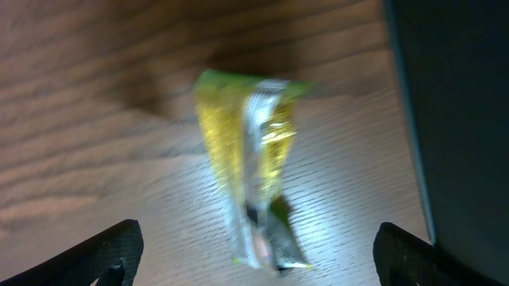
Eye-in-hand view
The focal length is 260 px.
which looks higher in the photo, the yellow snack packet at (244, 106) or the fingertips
The yellow snack packet at (244, 106) is higher in the photo.
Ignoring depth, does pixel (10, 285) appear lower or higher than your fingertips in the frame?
In the frame, pixel (10, 285) appears lower than the fingertips.
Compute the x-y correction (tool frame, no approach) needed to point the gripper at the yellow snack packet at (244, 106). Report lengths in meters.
For a straight-on approach to the yellow snack packet, shift the end effector 0.004 meters to the left and 0.037 meters up.
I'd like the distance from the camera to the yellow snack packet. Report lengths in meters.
The z-distance from the camera to the yellow snack packet is 0.112 meters.
